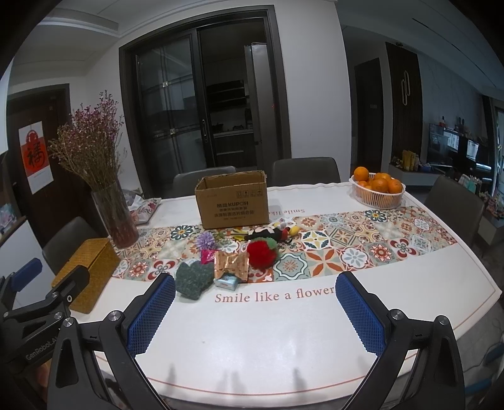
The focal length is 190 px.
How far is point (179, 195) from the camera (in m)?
0.993
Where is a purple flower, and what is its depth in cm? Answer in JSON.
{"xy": [205, 240], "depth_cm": 54.1}
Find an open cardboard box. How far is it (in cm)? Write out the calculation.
Location: (232, 199)
Edge pixels: (196, 204), (267, 196)
Size in pixels = sqrt((267 - 196)**2 + (204 - 196)**2) = 71 px
Actual size ~ 23.0 cm
Depth = focal length * actual size / size in pixels = 190 * 23.0 / 71 = 61.5 cm
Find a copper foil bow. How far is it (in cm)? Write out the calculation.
Location: (231, 263)
Edge pixels: (214, 265), (248, 267)
Size in pixels = sqrt((248 - 214)**2 + (267 - 265)**2) = 34 px
Actual size ~ 8.1 cm
Depth = focal length * actual size / size in pixels = 190 * 8.1 / 34 = 45.3 cm
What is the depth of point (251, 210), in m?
0.632
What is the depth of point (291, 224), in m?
0.648
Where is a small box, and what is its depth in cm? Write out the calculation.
Location: (225, 282)
Edge pixels: (218, 278), (238, 284)
Size in pixels = sqrt((238 - 218)**2 + (284 - 278)**2) = 21 px
Actual size ~ 4.8 cm
Depth = focal length * actual size / size in pixels = 190 * 4.8 / 21 = 43.4 cm
